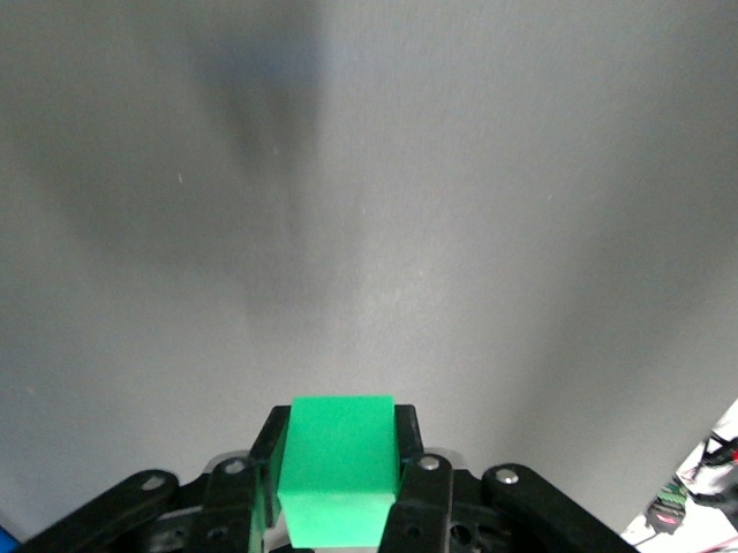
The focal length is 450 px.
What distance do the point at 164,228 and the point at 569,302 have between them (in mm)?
242

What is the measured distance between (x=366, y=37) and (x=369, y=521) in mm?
177

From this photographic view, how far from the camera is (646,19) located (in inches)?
7.42

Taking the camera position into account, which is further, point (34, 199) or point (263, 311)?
point (263, 311)

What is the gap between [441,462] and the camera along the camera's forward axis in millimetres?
117

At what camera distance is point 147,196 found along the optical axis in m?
0.21

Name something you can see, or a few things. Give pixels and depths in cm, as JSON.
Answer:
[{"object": "green cube", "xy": [340, 467], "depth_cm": 12.5}]

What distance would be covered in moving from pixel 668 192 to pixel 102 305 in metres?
0.32

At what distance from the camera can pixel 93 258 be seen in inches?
9.01

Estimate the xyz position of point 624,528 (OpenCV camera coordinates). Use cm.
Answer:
(29.8, 29.2, 52.3)

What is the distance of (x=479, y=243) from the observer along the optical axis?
250mm

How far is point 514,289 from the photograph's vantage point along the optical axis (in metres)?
0.27

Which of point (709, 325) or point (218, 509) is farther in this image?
point (709, 325)

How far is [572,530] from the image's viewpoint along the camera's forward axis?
0.295 feet

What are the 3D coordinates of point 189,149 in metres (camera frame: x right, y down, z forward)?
(-0.083, -0.060, 0.201)

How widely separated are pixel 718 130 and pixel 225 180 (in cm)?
24.6

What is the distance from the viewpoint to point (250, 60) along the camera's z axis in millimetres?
182

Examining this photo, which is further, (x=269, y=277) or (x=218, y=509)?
(x=269, y=277)
